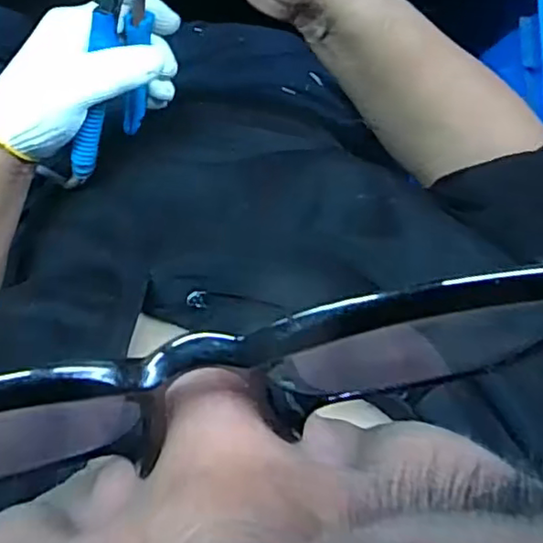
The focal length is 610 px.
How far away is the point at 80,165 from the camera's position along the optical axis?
1.359 ft

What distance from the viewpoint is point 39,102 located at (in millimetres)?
383

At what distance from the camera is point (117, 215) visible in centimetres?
39.4

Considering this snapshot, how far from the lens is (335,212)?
34.8 cm

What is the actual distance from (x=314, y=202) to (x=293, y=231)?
0.093 feet

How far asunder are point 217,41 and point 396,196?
304 mm

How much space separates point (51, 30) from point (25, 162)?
0.09 metres

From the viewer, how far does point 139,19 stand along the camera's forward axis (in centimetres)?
40.4

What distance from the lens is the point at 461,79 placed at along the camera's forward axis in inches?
16.71

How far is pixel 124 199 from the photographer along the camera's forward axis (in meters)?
0.41

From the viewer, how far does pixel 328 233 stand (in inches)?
13.12

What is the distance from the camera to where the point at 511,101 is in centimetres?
44.8

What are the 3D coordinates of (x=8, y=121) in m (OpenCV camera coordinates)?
(-0.175, -0.100, 0.382)

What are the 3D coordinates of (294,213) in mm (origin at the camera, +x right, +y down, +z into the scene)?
(12, -36, 356)

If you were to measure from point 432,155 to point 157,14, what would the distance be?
0.22 m

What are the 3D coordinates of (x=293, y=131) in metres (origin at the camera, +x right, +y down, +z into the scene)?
(0.017, -0.112, 0.473)
